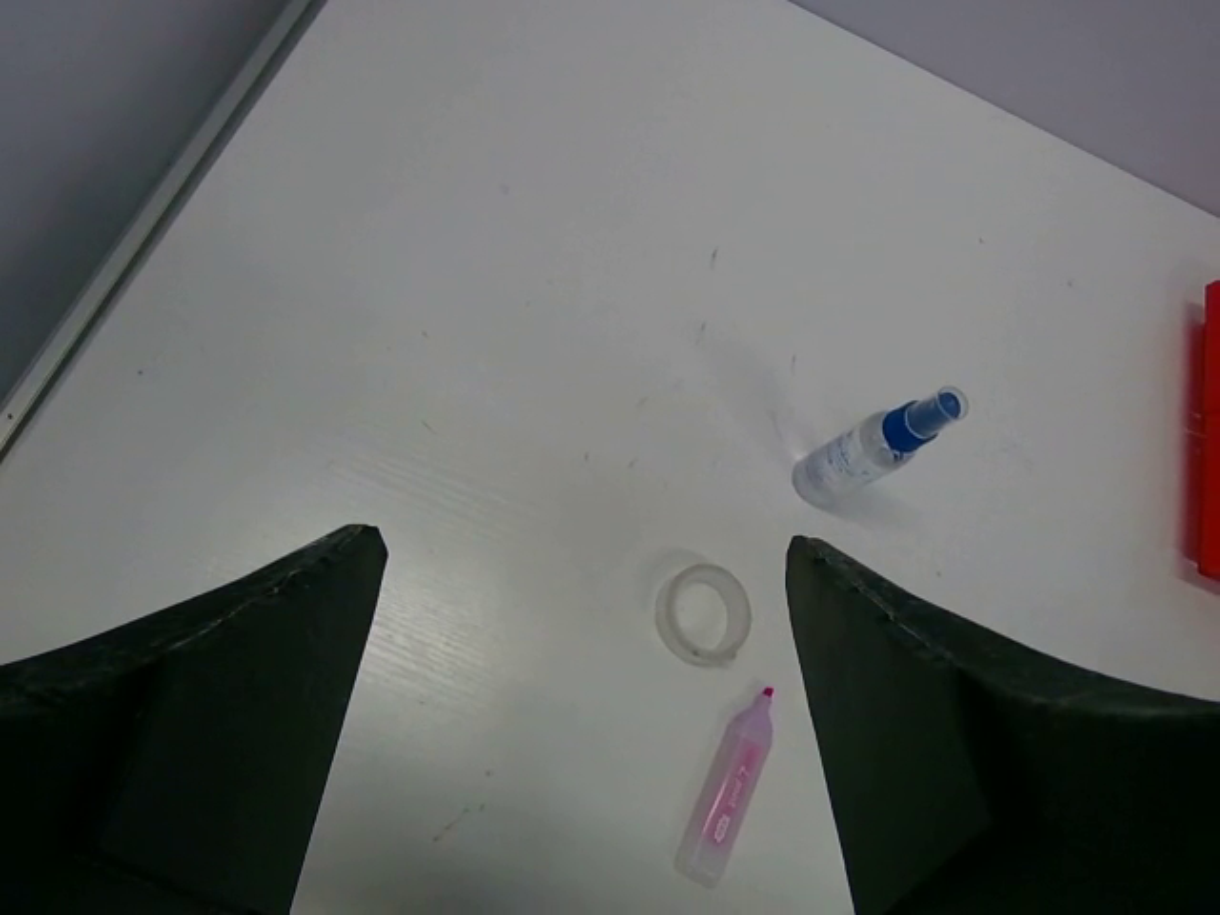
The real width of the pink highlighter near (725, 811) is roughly 3 cm.
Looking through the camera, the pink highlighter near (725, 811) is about 39 cm away.
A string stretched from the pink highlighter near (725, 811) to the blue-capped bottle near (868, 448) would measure 20 cm.
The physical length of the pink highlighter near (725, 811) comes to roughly 10 cm.
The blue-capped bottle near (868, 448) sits 38 cm from the camera.
